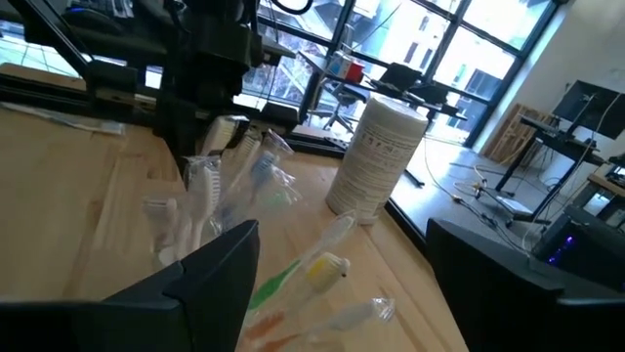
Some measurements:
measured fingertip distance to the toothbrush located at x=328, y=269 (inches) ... 3
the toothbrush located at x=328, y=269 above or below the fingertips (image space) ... below
